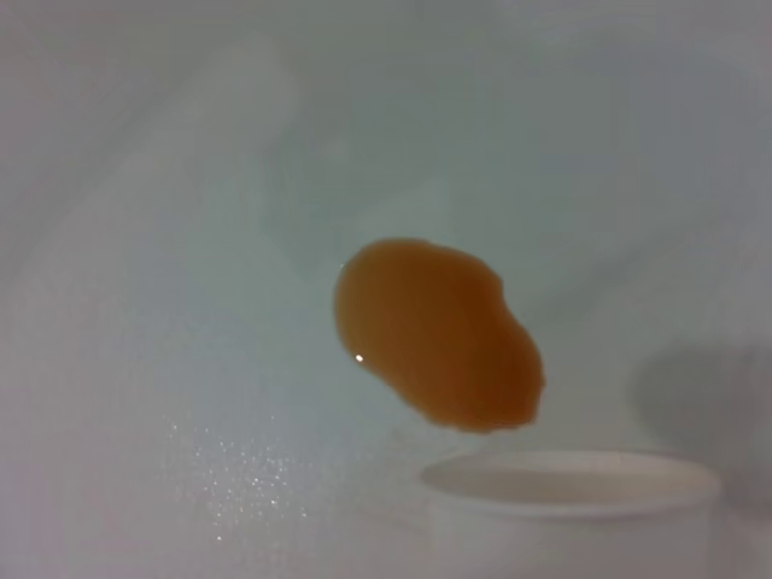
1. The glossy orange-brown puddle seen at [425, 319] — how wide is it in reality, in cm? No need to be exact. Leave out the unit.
5
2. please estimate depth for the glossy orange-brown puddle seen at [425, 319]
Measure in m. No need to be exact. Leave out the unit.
0.24
